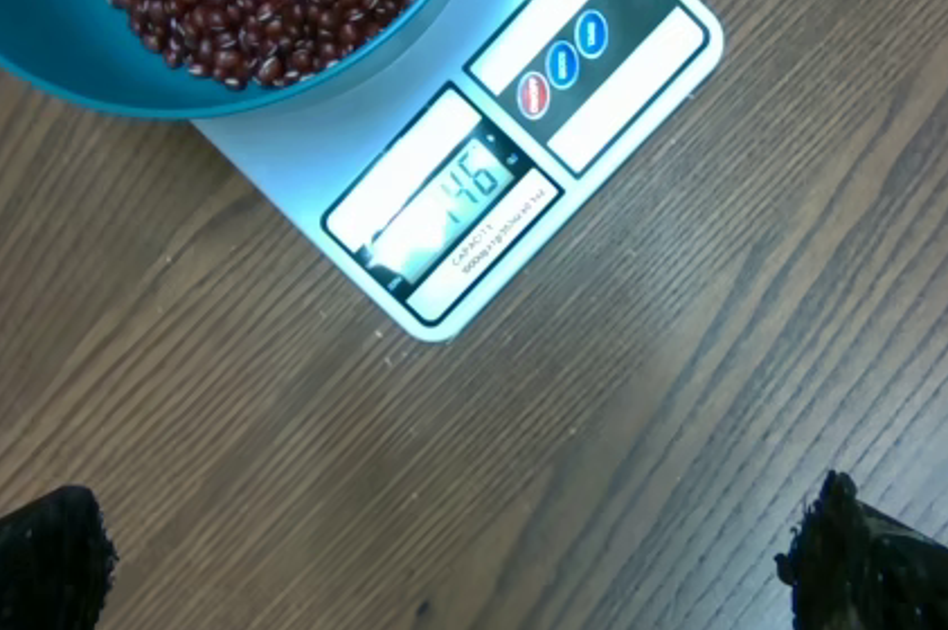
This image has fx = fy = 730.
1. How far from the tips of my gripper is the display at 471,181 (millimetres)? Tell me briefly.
Close to 172 mm.
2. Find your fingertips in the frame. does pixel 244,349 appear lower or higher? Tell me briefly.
Pixel 244,349 is higher in the frame.
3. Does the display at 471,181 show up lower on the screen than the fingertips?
No.
